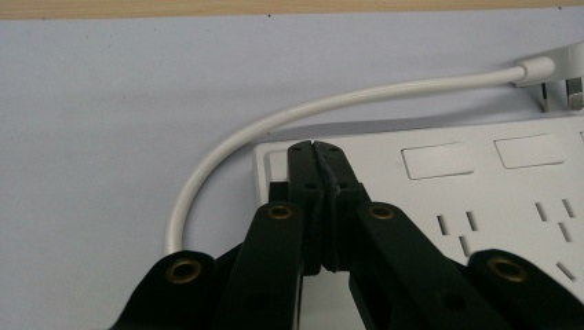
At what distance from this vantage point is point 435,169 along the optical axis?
0.408ft

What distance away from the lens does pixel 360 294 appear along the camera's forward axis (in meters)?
0.074

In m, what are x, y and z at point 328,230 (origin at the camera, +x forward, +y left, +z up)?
(0.084, -0.010, -0.018)

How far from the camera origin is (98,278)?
0.403 ft

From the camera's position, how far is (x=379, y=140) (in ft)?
0.419

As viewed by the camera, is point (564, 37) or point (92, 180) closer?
point (92, 180)

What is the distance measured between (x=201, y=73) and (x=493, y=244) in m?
0.159

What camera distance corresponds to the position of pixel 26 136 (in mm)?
142

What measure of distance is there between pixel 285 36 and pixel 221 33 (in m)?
0.038

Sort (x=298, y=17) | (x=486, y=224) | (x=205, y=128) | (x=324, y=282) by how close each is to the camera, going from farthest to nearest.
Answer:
(x=298, y=17) → (x=205, y=128) → (x=486, y=224) → (x=324, y=282)

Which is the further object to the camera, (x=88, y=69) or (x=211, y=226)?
(x=88, y=69)

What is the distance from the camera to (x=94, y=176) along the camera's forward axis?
138 mm

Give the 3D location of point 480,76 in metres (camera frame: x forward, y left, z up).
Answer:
(0.142, -0.090, 0.043)

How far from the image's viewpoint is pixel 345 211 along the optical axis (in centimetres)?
8.1

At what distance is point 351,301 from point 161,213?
9.0 cm

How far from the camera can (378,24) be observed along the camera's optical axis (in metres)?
0.186

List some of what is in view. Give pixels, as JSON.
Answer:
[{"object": "glossy round white cord", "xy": [289, 114]}]

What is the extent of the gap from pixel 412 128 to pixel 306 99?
0.194 feet
